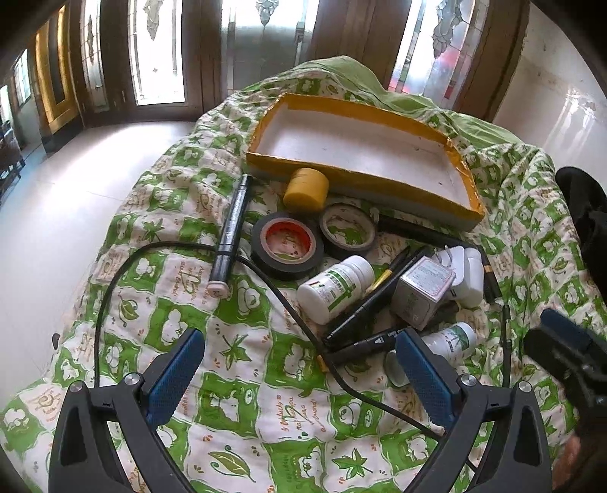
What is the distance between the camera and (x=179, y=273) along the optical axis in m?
0.16

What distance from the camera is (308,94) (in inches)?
13.92

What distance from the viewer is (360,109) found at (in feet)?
1.01

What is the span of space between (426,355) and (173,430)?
0.15 m

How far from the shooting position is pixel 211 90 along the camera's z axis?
3.482 feet

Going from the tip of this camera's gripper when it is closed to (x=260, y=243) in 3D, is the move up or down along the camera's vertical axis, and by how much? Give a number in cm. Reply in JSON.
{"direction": "up", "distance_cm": 4.9}

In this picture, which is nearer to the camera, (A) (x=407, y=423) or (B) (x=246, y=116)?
(A) (x=407, y=423)

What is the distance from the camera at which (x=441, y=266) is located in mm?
169

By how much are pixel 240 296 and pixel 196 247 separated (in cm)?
5.7

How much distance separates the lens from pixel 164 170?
0.23 meters

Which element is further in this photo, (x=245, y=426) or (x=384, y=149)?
(x=384, y=149)

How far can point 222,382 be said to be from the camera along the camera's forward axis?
128 millimetres

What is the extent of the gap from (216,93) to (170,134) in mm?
386

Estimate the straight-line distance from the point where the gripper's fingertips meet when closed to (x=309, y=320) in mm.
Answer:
41

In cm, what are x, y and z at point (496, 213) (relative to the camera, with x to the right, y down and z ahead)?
(32.0, -7.8, 27.4)

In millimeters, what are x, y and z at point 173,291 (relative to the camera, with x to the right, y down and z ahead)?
(-95, 22, 155)

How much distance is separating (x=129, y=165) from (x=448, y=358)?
145.4cm

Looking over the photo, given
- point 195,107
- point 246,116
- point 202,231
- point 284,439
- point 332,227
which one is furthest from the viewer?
point 195,107

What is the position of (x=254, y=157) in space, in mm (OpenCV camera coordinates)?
(-47, -107, 219)

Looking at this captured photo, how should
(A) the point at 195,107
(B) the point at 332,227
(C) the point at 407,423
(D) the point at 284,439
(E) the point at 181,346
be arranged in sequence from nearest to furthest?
(E) the point at 181,346, (D) the point at 284,439, (C) the point at 407,423, (B) the point at 332,227, (A) the point at 195,107

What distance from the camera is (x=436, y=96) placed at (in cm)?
79.9

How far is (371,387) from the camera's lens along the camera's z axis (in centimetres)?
14.9

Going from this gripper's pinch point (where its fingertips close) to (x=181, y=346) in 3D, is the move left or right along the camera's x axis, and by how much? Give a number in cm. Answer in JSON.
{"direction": "left", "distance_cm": 5.0}

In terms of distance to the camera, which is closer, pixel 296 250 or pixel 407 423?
pixel 407 423

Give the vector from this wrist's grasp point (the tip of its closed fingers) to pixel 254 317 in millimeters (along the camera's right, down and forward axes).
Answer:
(-31, 4, 26)

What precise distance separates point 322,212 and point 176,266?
138 millimetres

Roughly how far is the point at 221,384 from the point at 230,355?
2.1cm
